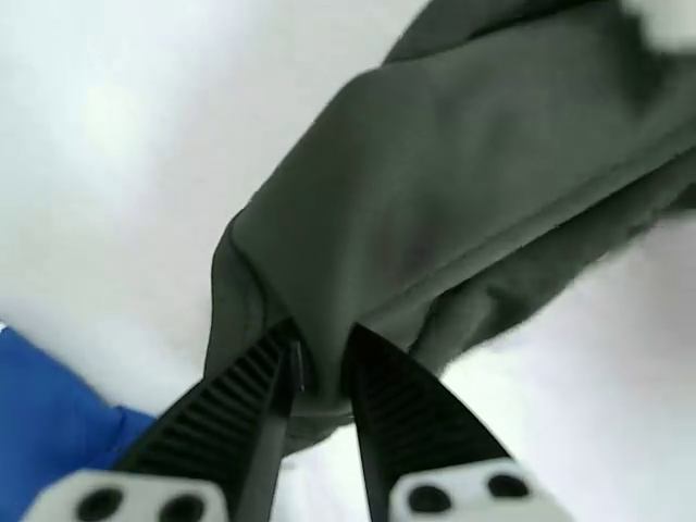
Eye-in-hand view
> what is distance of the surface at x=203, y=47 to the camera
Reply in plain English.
Maybe 18.7 cm.
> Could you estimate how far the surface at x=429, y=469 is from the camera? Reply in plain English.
Roughly 8.1 cm.
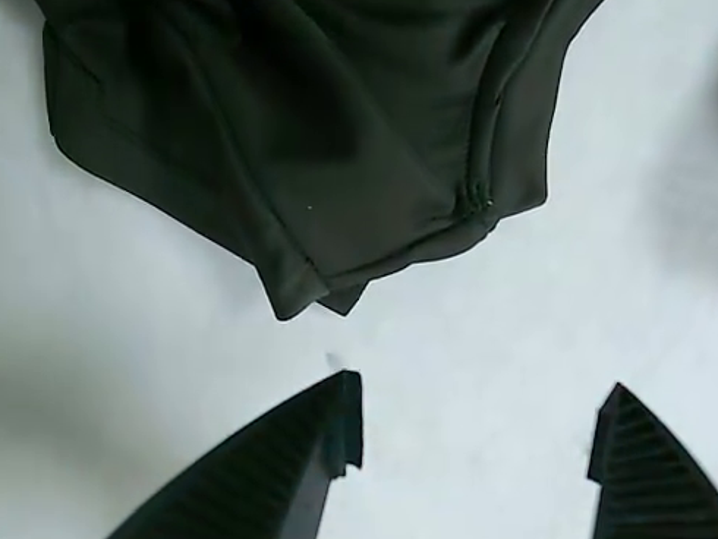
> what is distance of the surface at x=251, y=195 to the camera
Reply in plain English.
Maybe 18.2 cm.
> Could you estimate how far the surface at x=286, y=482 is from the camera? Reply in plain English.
Roughly 10.0 cm.
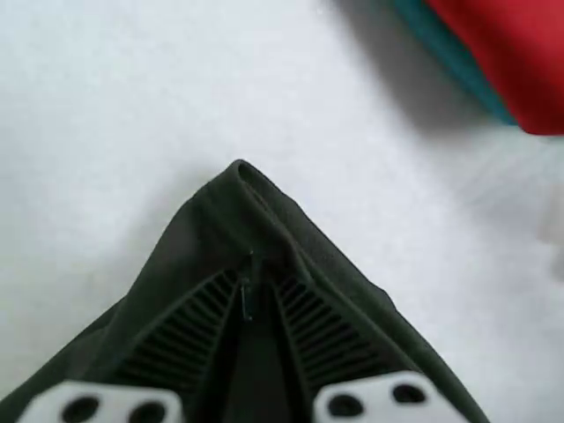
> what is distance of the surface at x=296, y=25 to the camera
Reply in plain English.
Maybe 14.9 cm.
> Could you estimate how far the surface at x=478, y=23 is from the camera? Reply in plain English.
Roughly 11.4 cm.
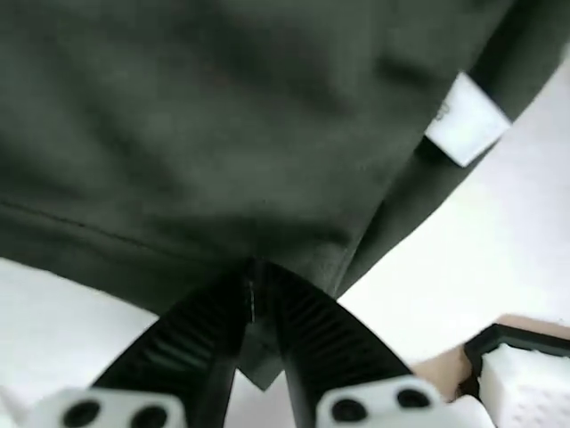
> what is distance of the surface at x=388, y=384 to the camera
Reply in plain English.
Maybe 7.7 cm.
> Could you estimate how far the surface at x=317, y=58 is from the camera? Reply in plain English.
Roughly 10.4 cm.
